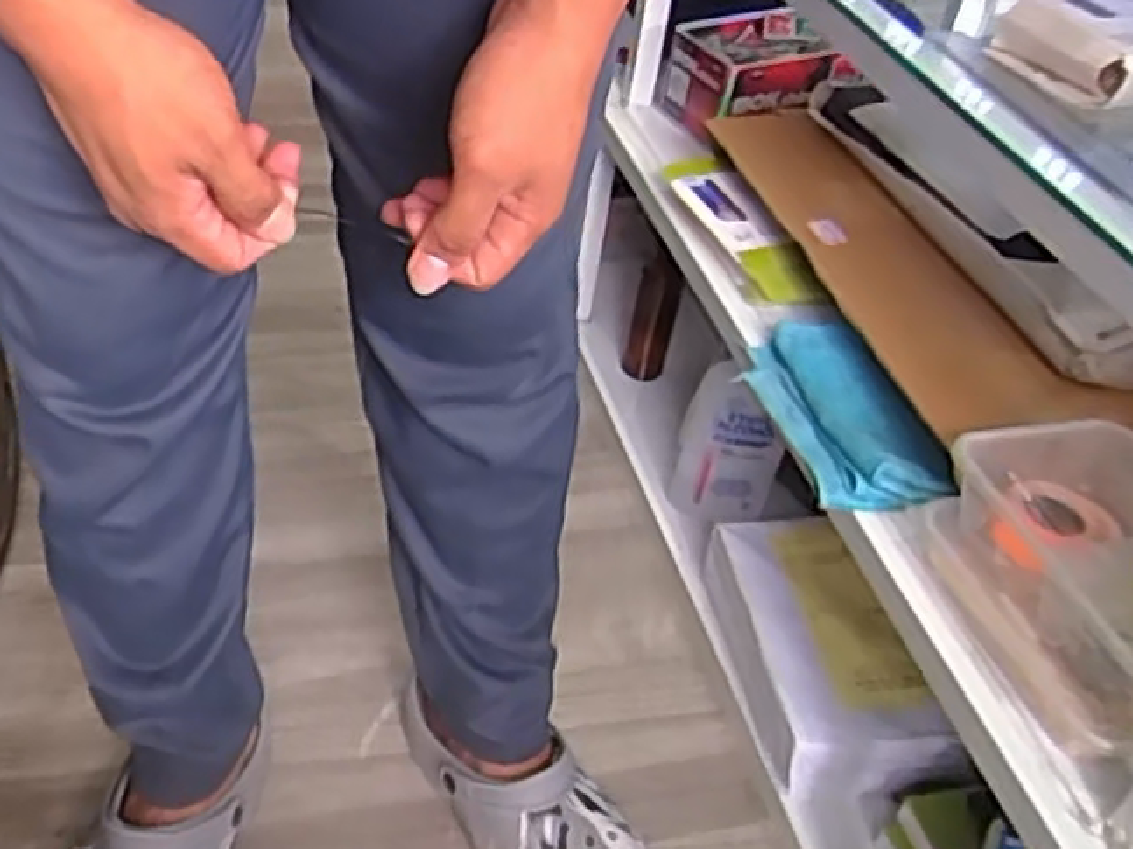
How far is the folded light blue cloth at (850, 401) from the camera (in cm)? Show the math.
Opposite edges: (777, 322), (919, 505)
Physical size ≈ 16.2 cm
Apparent size = √((919 - 777)² + (505 - 322)²) = 232 px
Focal length ≈ 1110 px
Distance = focal length · physical size / apparent size = 1110 · 16.2 / 232 = 77.5 cm
